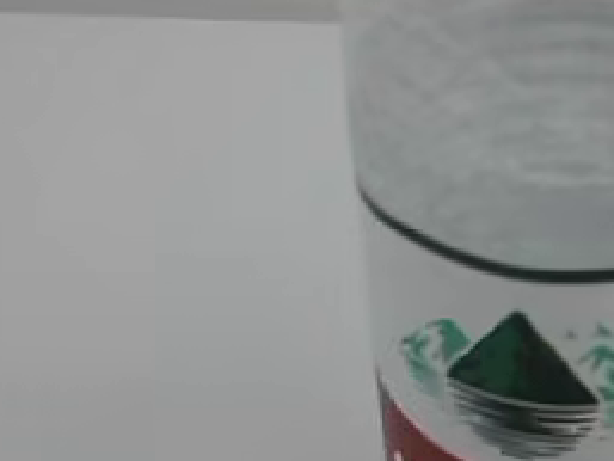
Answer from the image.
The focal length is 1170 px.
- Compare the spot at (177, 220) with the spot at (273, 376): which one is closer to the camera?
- the spot at (273, 376)
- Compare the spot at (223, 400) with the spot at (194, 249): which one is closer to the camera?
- the spot at (223, 400)
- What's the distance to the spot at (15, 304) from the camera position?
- 35.4 cm
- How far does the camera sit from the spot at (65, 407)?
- 31.7 cm
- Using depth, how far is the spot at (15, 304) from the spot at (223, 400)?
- 7.9 cm
